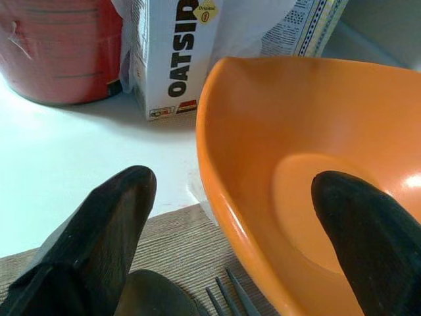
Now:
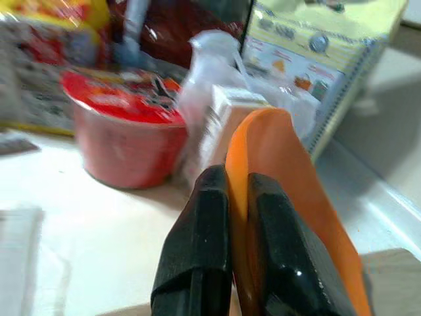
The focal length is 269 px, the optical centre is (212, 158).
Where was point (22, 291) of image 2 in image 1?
out of view
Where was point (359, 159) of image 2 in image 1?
[380, 48]
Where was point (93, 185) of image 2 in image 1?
[17, 102]
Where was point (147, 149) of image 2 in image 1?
[64, 41]
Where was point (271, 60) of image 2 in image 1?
out of view
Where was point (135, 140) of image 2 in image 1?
[37, 25]
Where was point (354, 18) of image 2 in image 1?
out of view
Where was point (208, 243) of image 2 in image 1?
on the gripper
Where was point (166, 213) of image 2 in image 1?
[114, 130]
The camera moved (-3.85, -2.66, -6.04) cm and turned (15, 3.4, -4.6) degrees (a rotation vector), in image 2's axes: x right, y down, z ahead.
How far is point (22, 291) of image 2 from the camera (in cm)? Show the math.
Match in image 1: out of view, so can't triangulate
Depth by eye ≈ 16.4 cm
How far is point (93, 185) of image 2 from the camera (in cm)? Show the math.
Match in image 1: (17, 102)
Lens distortion: small
With the camera's turn undone = (17, 102) rotated by (-15, -3.4, 4.6) degrees = (0, 156)
Parallax in x = 0 - 93 = -93 px
Pixels from centre = 0 - 212 = -212 px
Depth = (focal length × move right - pixels from centre × move ahead) / parallax = (269 × (-3.85) - (-212) × (-6.04)) / (-93) = (-1035.65 - 1280.48) / (-93) = -2316.13 / (-93) = 24.9 cm
